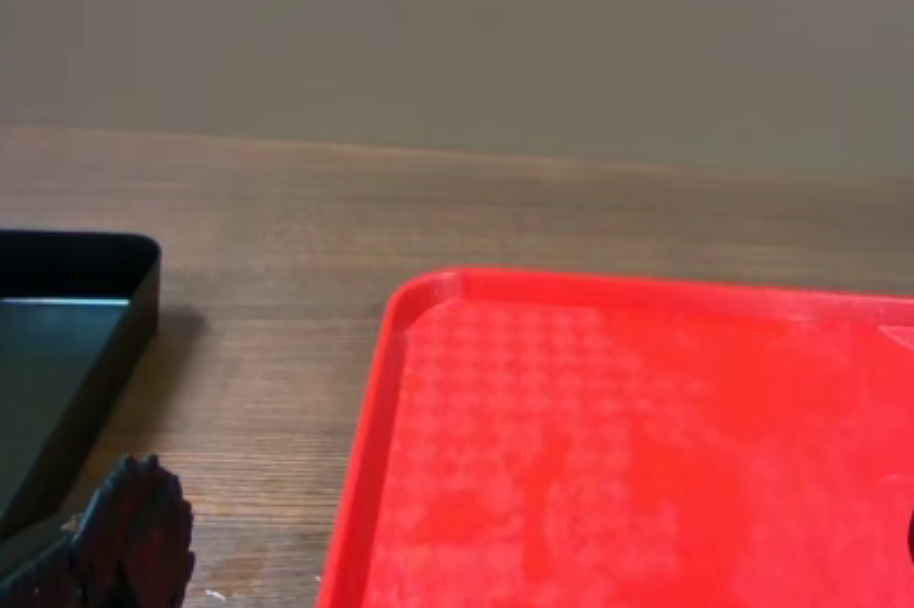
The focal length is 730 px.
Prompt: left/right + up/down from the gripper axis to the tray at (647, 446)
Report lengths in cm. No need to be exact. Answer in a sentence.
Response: It's 4 centimetres to the right and 16 centimetres down in the gripper's frame.

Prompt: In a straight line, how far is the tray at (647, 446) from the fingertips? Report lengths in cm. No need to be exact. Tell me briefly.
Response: Something like 25 centimetres.

